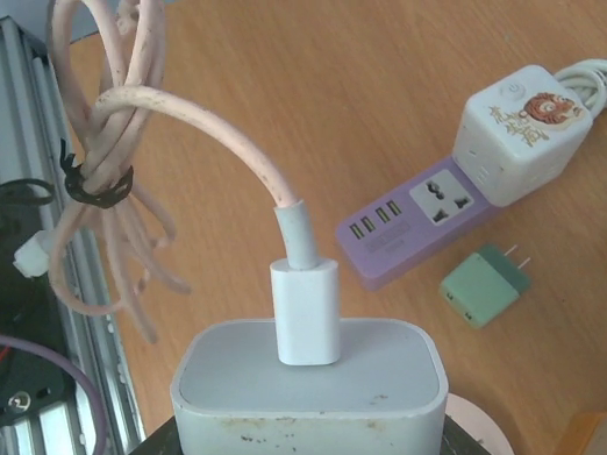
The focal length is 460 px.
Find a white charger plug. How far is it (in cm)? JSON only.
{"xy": [525, 125], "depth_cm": 26.3}
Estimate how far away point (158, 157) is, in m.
0.40
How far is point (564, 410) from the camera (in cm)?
29.4
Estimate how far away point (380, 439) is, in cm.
6.5
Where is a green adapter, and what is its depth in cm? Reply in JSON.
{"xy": [480, 289], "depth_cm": 30.1}
